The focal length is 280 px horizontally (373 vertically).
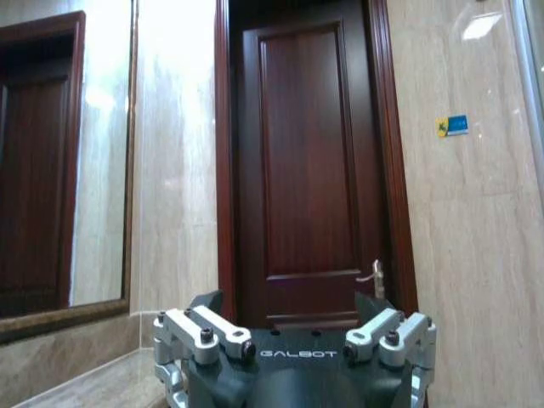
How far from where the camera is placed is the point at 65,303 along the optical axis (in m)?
1.278

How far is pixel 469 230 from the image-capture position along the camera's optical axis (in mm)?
1119

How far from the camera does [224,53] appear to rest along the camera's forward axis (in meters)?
1.340

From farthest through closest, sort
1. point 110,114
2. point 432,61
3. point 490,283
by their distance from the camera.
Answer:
point 110,114 > point 432,61 > point 490,283

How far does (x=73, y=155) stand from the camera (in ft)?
4.548

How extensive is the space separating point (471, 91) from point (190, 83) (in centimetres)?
129.5

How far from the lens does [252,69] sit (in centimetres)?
145.0

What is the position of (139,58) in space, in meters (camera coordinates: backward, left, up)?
(-1.454, 0.730, 0.593)

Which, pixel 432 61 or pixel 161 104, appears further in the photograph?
pixel 161 104

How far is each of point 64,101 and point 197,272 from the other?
110.1cm

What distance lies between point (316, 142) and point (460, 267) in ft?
2.407

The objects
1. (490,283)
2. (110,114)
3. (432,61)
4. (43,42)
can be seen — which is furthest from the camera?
(43,42)

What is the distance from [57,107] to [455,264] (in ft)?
6.861

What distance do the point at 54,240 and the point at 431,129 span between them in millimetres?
1870

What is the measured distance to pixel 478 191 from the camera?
3.710ft

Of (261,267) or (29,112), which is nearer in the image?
(261,267)

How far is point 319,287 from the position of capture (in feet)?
4.184

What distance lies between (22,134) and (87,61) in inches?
20.35

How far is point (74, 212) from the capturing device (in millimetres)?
1346

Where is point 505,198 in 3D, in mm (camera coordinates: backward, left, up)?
(-1113, -922, 26)

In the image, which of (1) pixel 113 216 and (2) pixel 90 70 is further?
(2) pixel 90 70

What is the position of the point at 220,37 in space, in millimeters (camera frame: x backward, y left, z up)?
(-1350, 279, 624)

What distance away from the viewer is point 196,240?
129.2 centimetres
